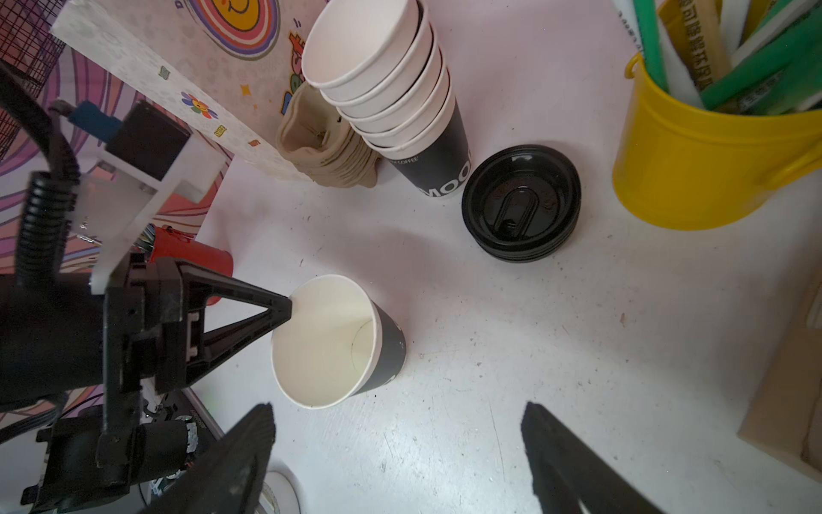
<question>To crop away whatever lies beyond the cup, on the side opposite the round black plastic lid, which edge of the image would you trim, right or left?</question>
<answer>left</answer>
<question>Keeping the round black plastic lid visible while masking the cup, from which side of the image should a card slide in: right or left?</question>
<answer>left</answer>
